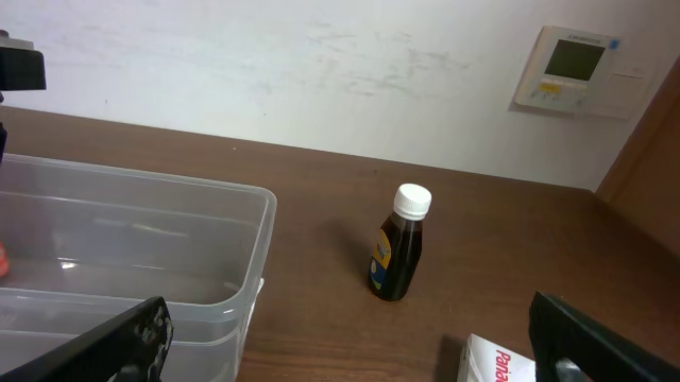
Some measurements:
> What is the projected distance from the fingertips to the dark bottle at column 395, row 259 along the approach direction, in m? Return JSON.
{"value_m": 0.19}
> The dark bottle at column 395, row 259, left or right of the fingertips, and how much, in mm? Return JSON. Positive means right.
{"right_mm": 52}
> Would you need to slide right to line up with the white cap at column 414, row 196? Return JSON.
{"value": true}
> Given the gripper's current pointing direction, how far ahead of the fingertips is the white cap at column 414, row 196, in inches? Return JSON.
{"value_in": 8}
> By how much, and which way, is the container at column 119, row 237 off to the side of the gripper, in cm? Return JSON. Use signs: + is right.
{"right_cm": -19}
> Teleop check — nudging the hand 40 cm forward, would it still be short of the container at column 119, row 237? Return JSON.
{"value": false}
